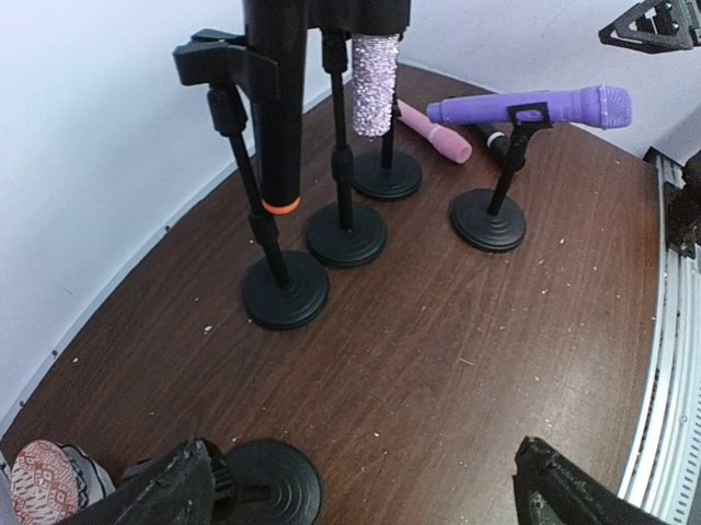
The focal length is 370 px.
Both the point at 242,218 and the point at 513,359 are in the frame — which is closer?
the point at 513,359

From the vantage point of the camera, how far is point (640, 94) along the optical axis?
572mm

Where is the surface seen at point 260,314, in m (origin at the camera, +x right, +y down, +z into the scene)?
(-0.117, 0.048, 0.421)

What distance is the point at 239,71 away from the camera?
187 millimetres

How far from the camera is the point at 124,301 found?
449 mm

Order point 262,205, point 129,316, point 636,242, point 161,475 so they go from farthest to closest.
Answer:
point 636,242
point 129,316
point 262,205
point 161,475

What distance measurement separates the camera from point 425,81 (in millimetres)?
748

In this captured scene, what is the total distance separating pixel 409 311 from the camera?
0.438 m

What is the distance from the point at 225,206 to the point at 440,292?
1.136 feet

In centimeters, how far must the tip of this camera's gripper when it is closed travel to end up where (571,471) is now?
5.5

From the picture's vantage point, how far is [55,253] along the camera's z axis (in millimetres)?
378

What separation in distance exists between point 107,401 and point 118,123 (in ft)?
1.179

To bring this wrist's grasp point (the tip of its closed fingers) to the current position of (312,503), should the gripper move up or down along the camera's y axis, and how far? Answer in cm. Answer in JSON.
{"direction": "down", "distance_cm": 16.9}

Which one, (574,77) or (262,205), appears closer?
(262,205)

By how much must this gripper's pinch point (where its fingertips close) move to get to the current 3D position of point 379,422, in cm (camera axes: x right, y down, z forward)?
(1.9, 10.3, 27.3)

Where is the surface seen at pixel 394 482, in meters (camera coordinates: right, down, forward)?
(0.035, 0.211, 0.331)

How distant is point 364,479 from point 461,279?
0.269m

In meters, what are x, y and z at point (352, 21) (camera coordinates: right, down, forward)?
(-0.006, -0.192, 0.236)

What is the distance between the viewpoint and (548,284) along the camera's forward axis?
1.489 ft

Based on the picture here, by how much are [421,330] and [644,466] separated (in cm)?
33.6

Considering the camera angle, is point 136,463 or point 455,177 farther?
point 455,177

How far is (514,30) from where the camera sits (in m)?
0.644

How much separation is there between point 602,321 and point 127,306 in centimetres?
65.1

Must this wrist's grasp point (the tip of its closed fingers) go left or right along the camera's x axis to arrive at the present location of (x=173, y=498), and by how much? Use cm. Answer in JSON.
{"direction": "left", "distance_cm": 4.7}

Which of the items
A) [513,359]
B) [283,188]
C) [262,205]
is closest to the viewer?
[283,188]

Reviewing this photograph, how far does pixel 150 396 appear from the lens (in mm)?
377

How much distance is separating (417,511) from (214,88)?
15.93 inches
